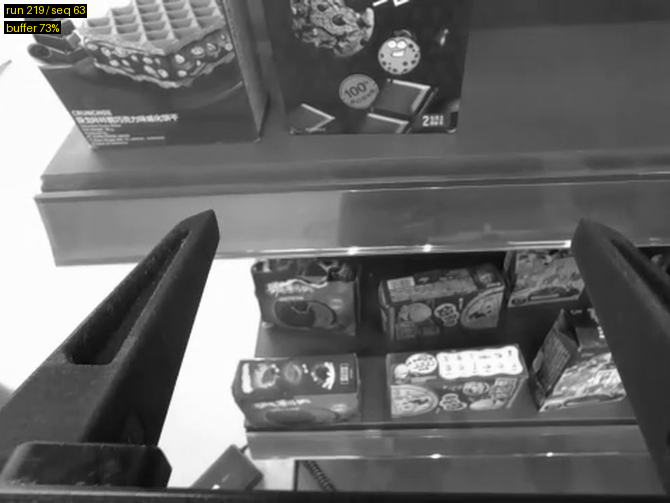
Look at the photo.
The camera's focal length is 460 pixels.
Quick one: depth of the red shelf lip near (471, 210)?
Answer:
about 22.2 centimetres
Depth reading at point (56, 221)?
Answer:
about 24.1 centimetres
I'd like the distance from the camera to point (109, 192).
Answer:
about 23.4 centimetres
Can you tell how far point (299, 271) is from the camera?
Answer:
about 55.2 centimetres
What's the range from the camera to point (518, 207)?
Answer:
about 22.0 centimetres
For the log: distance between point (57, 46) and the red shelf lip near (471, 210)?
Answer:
about 20.3 centimetres
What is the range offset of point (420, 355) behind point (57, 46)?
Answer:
about 28.4 centimetres
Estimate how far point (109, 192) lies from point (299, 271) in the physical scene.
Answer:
about 33.0 centimetres
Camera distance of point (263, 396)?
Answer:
about 48.2 centimetres
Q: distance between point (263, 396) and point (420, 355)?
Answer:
about 17.4 centimetres
